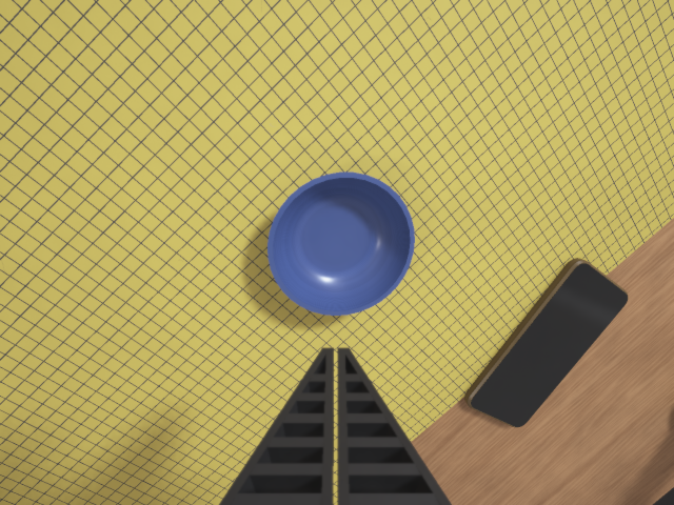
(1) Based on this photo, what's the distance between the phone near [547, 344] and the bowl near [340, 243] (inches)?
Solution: About 7.6 inches
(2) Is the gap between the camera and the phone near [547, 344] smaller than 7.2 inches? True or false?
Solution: False
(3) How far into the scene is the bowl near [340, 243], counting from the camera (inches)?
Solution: About 8.9 inches
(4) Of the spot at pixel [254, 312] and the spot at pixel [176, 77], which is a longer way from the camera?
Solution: The spot at pixel [254, 312]
